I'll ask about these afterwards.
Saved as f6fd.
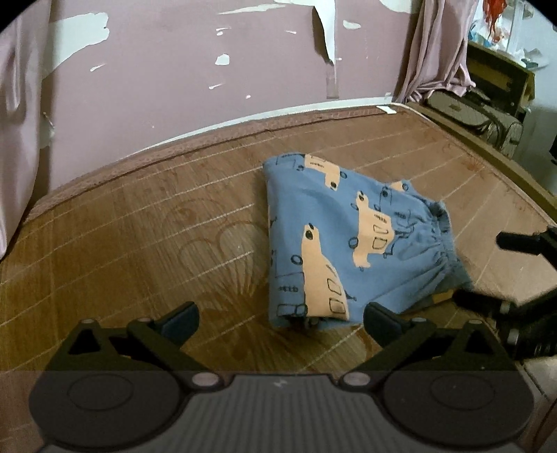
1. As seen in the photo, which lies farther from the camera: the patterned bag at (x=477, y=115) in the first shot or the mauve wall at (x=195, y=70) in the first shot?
the patterned bag
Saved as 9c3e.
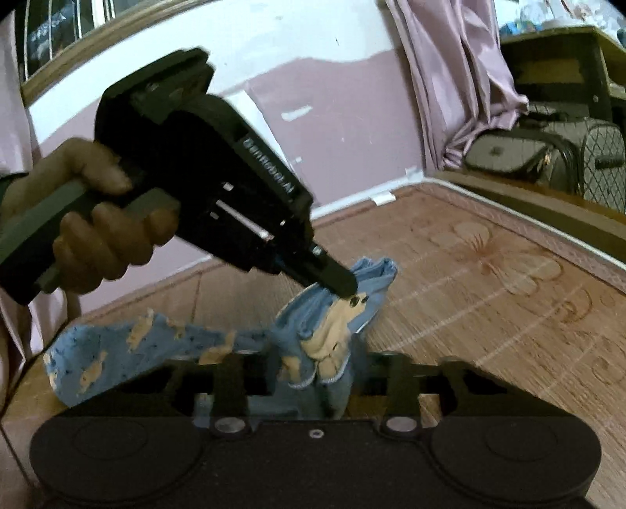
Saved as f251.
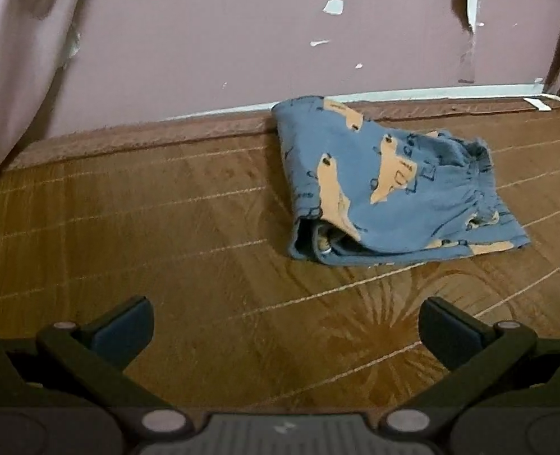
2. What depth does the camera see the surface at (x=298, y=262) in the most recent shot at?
roughly 12.5 inches
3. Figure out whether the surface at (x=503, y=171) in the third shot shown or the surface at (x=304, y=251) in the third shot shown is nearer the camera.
the surface at (x=304, y=251) in the third shot shown
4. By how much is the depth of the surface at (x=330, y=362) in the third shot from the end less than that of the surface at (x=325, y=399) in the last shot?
2.0 inches
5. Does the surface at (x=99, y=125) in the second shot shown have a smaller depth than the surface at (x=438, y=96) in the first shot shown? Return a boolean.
true
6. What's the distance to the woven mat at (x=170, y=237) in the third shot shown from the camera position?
roughly 12.8 inches
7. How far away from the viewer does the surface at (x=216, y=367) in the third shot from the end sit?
roughly 6.9 inches
